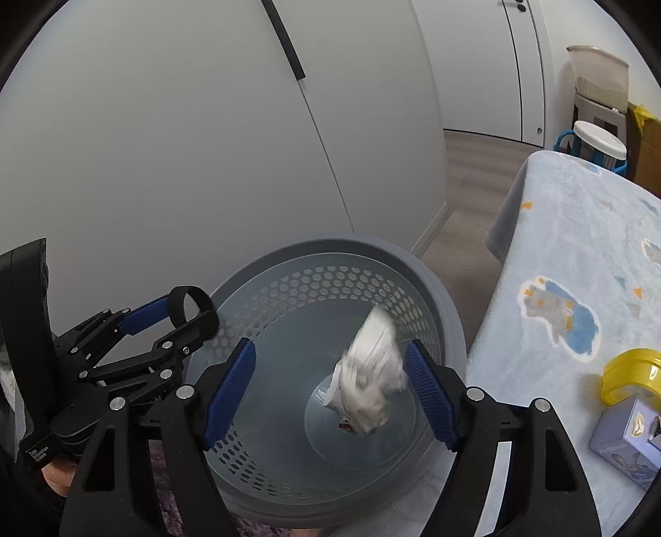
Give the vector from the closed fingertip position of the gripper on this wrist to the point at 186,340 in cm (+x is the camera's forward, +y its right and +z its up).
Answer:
(1.0, -9.3, -0.4)

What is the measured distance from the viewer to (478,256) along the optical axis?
2.427ft

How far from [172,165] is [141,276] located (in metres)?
0.146

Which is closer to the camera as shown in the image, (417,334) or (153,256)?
(417,334)

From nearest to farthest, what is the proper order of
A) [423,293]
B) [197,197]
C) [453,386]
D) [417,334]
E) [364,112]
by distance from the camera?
[453,386] → [423,293] → [417,334] → [197,197] → [364,112]

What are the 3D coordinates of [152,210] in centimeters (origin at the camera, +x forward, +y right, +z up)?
(24.7, -21.8, 8.2)

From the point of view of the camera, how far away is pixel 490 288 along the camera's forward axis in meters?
0.655

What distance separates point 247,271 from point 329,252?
9.5cm

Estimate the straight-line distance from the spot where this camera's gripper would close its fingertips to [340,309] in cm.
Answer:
19.6

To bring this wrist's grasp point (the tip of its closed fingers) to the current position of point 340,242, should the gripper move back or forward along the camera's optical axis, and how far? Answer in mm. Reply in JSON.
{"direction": "forward", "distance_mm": 123}

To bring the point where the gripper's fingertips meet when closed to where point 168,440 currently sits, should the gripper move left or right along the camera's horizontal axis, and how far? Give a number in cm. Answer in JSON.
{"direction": "left", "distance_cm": 4.6}

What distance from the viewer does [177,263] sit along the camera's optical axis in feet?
0.973

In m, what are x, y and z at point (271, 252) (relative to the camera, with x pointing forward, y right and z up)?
(0.274, -0.065, 0.027)

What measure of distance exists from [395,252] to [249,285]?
0.168 metres

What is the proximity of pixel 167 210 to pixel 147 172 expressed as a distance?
0.057m

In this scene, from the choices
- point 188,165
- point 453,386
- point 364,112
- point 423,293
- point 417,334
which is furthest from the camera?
point 364,112

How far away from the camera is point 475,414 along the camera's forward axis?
0.062 m

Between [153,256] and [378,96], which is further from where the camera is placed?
[378,96]

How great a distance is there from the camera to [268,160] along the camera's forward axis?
13.33 inches

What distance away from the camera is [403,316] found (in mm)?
253

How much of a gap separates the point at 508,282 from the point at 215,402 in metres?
0.217

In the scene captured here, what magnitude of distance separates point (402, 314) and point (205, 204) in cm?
27.7

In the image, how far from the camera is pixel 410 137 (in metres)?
0.564

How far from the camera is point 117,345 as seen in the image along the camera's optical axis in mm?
250

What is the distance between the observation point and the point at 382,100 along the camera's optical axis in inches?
17.54

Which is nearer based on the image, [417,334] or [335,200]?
[417,334]

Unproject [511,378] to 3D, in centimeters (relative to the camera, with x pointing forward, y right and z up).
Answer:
(12.9, 12.1, -6.8)
